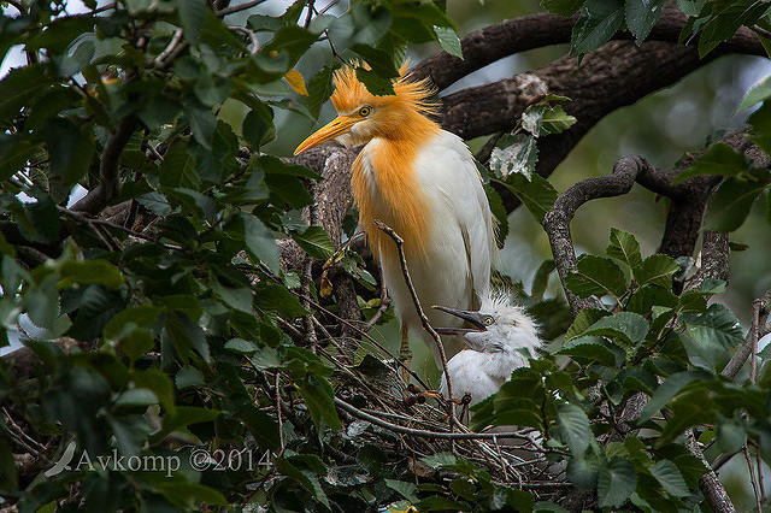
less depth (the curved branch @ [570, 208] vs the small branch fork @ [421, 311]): the small branch fork
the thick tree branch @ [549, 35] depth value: 62.0 in
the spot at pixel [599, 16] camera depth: 39.0 in
